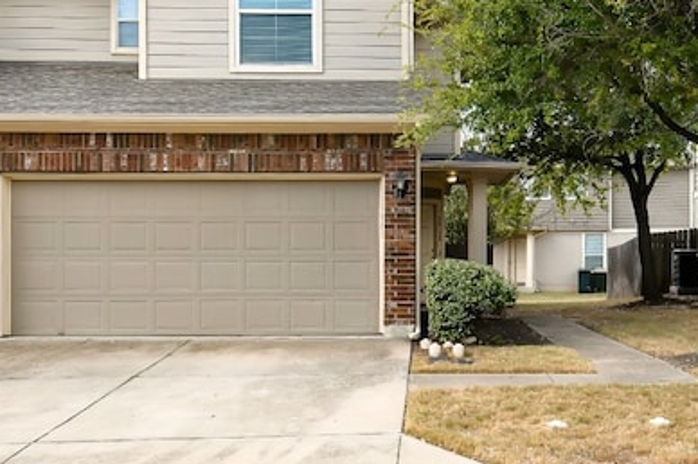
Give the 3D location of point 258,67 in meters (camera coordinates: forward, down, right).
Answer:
(12.78, -2.48, -1.37)

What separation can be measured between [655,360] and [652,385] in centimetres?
169

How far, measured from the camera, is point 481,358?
9775 mm

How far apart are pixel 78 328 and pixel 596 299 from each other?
53.3ft

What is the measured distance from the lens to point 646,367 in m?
9.30

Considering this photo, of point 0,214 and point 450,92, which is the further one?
point 0,214

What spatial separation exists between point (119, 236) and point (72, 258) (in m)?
0.71

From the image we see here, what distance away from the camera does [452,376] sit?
881 centimetres

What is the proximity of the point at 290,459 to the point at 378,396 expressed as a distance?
207cm

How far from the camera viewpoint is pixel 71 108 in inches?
442

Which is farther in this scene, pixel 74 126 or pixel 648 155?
pixel 648 155

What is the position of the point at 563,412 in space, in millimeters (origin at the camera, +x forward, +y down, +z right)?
(7068, 1468, 1748)

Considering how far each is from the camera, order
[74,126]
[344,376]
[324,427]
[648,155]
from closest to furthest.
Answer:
1. [324,427]
2. [344,376]
3. [74,126]
4. [648,155]

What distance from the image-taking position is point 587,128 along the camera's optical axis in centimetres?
1461

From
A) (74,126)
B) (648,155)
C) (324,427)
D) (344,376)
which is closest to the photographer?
(324,427)

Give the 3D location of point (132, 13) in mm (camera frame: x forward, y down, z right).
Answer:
(14012, -3637, -3608)

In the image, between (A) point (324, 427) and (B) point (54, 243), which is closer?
(A) point (324, 427)

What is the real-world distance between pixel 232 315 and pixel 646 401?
600cm

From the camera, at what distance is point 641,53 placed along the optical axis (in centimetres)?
870

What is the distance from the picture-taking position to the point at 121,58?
14.0 m

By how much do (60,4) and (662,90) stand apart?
966 centimetres

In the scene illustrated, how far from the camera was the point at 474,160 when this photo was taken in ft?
44.2

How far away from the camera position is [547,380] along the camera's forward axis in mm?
8574
